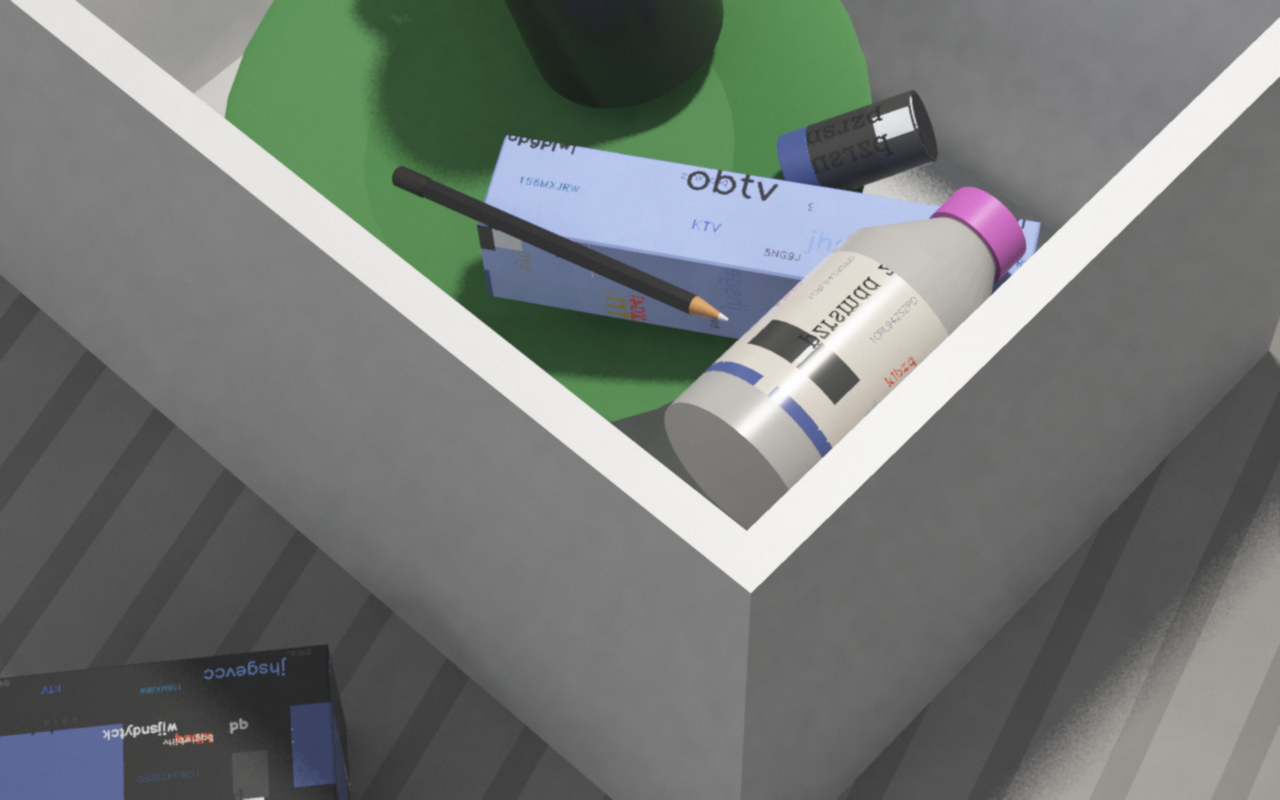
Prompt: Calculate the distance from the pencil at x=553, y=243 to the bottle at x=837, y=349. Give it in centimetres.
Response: 12

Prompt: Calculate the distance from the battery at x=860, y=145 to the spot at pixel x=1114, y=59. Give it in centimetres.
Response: 10

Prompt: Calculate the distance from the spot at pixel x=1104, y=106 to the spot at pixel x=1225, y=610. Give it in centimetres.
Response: 18

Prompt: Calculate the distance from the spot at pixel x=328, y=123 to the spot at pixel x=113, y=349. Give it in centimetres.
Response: 12

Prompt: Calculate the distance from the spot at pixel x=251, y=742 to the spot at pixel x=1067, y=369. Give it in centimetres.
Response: 29

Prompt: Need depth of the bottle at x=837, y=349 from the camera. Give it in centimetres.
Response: 85

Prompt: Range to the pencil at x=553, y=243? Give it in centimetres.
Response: 92

